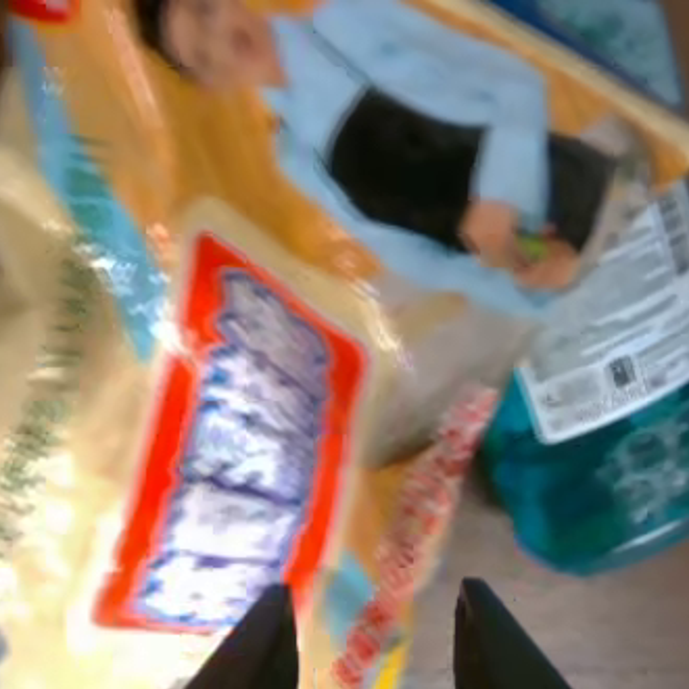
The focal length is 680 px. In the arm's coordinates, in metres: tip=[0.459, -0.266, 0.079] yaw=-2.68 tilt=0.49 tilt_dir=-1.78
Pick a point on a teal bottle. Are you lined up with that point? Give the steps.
Teal bottle: at (627, 447)
Going straight down, the gripper lands at: (314, 535)
Error right in the image ≈ 0.080 m
Error up in the image ≈ 0.010 m
Image right, in the arm's axes = (cos(yaw), sin(yaw)) = (cos(-2.68), sin(-2.68)) = (-0.895, -0.445)
Image up, in the arm's axes = (-sin(yaw), cos(yaw)) = (0.445, -0.895)
Move = error right · image right + error up · image up = 0.080 · (-0.895, -0.445) + 0.010 · (0.445, -0.895) = (-0.067, -0.045) m
Target = tip + move = (0.459, -0.266) + (-0.067, -0.045) = (0.392, -0.311) m
Distance to move = √((-0.067)² + (-0.045)²) = 0.081 m
Lined up (within 0.02 m)? 0.081 ≥ 0.02, so no
